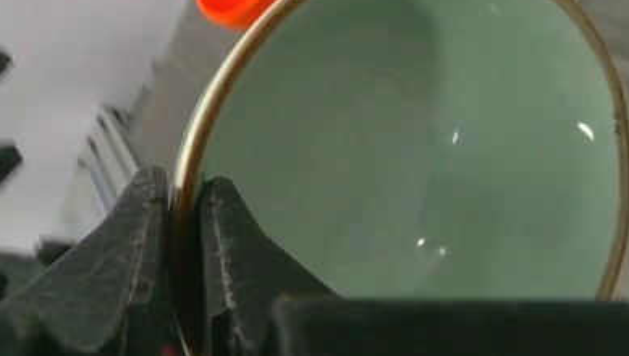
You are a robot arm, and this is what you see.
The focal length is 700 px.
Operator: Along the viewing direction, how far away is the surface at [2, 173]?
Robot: 0.296 meters.
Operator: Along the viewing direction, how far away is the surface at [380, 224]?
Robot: 0.194 meters.
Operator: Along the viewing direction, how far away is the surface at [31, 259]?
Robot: 0.472 meters.
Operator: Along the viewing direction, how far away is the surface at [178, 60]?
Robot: 0.658 meters.
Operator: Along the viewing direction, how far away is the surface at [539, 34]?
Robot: 0.177 meters.
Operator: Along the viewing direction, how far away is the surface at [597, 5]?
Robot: 0.332 meters.
